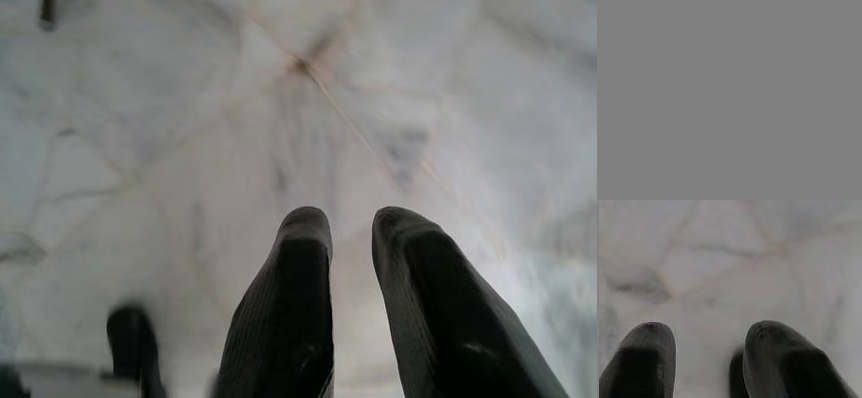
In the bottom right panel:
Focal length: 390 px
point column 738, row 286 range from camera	27.4 inches
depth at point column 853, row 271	27.7 inches
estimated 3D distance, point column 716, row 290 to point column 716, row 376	5.9 inches
